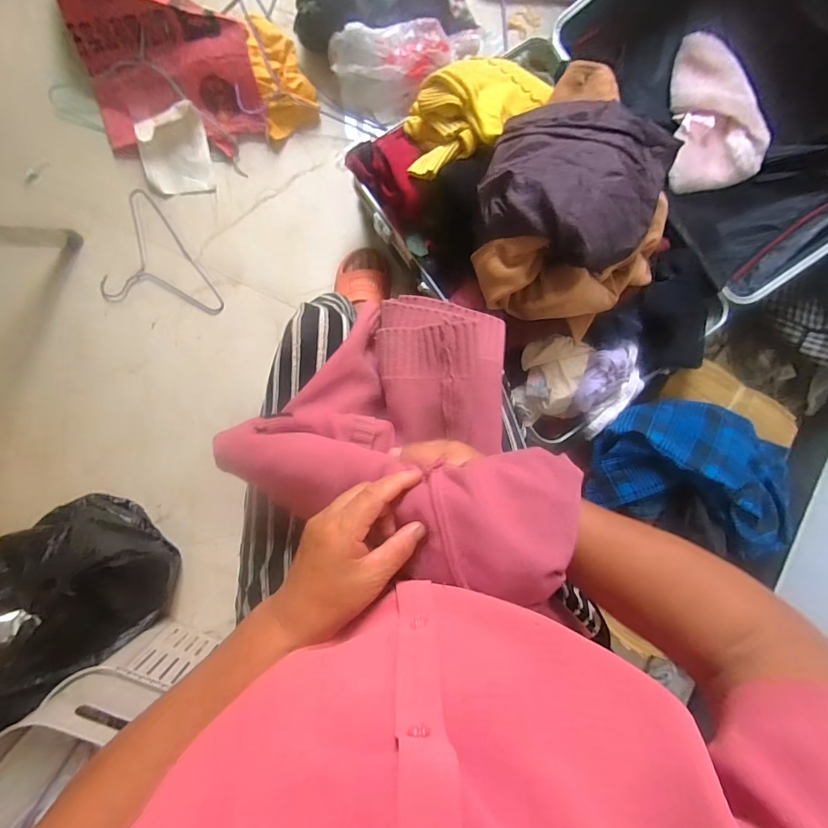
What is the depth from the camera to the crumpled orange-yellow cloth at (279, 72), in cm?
84.2
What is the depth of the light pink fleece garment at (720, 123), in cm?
83.2
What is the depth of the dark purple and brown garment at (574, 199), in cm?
59.6
